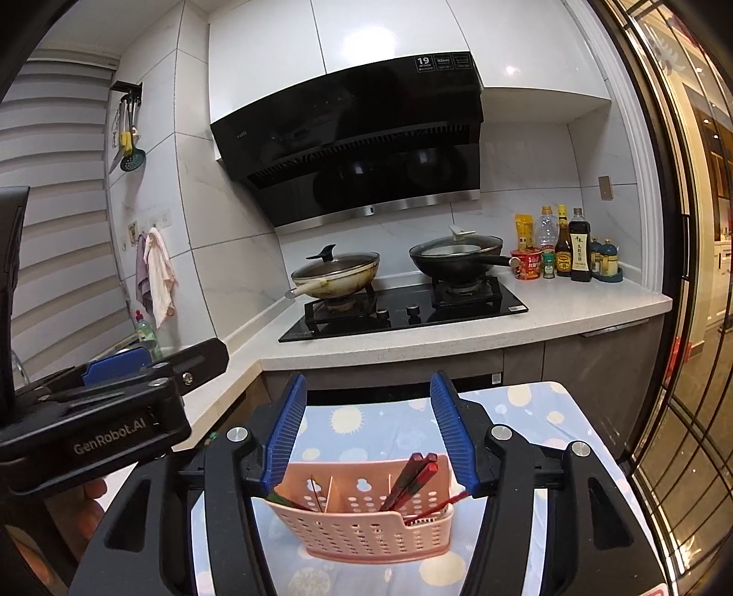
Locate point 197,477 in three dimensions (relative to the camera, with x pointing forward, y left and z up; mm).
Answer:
(63, 52, -51)

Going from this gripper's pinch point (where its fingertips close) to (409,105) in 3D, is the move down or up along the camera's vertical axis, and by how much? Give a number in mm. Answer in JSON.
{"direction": "up", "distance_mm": 640}

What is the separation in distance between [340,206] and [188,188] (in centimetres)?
60.0

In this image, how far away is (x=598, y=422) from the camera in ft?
2.256

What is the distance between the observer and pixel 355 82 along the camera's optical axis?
64.8 centimetres

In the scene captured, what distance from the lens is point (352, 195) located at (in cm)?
105.8

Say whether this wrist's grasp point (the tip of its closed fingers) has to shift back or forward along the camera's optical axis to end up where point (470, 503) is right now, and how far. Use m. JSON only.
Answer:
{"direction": "forward", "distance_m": 0.173}

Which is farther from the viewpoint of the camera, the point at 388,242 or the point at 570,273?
the point at 388,242

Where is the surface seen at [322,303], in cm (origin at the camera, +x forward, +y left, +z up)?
(106.7, 17.4, 1.8)

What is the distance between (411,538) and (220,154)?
3.737 feet

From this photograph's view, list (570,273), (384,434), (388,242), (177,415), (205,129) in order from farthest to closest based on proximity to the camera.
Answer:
1. (388,242)
2. (570,273)
3. (205,129)
4. (384,434)
5. (177,415)

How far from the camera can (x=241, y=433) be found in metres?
0.077

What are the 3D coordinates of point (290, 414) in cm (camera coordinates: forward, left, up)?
(9.9, 2.9, -4.0)

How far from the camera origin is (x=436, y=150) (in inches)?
34.86

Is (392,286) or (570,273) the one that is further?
(392,286)

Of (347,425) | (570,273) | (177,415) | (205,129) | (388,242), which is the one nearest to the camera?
(177,415)

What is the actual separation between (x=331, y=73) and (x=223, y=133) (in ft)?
1.389

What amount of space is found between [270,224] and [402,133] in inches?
28.40

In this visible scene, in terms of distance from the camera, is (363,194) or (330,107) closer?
(330,107)

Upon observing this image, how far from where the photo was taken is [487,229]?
110.3 cm

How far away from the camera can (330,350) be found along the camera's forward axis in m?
0.743

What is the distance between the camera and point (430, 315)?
83.3 cm

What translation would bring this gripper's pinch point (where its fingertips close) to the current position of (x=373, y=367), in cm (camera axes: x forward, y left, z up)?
(59.4, -1.2, -11.8)

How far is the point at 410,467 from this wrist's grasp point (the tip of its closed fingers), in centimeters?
9.2

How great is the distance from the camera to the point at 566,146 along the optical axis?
900 millimetres

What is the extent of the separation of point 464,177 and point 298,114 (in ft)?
2.106

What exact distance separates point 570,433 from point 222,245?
1069mm
